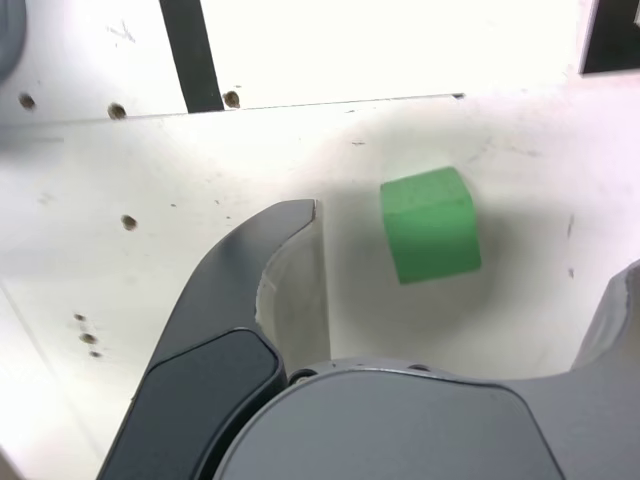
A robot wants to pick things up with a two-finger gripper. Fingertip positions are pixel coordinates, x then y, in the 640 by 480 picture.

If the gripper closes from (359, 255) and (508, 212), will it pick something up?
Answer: Yes

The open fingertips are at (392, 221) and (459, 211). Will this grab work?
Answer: No

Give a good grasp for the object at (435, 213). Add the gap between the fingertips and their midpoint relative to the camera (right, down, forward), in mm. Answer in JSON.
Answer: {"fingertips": [[367, 230], [487, 202]], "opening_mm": 63, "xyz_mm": [57, -13, 207]}

